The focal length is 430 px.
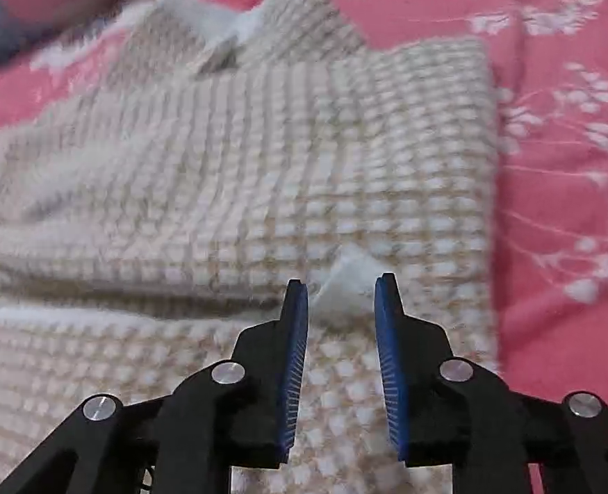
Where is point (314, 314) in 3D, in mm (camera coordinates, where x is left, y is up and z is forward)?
(-4, -29, 181)

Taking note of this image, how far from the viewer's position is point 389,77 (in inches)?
9.48

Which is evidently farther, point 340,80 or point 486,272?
point 340,80

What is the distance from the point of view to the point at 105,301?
21.5 centimetres

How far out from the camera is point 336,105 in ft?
0.781

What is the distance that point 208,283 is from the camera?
0.193 m

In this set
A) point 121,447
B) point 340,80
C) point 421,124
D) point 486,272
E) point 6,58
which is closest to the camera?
point 121,447

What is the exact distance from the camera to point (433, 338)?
0.093m

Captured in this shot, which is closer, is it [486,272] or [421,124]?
[486,272]

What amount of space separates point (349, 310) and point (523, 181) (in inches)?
4.79

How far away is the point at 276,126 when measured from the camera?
24.1 cm

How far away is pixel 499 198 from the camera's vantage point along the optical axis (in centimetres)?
20.9

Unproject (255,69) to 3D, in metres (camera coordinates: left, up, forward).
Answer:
(0.035, 0.120, 0.272)

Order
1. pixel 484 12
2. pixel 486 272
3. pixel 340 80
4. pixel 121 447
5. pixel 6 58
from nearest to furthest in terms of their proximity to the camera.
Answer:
pixel 121 447 < pixel 486 272 < pixel 340 80 < pixel 484 12 < pixel 6 58

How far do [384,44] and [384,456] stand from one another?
1.043 feet

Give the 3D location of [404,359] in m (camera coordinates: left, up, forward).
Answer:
(-0.021, -0.024, 0.087)

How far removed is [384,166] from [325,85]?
0.252ft

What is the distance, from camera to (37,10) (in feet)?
1.894

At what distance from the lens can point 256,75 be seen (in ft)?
0.878

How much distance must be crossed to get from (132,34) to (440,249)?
35.0cm

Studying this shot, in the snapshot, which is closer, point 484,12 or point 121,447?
point 121,447

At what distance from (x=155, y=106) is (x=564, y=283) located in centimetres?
28.3

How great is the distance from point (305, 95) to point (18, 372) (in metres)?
0.238
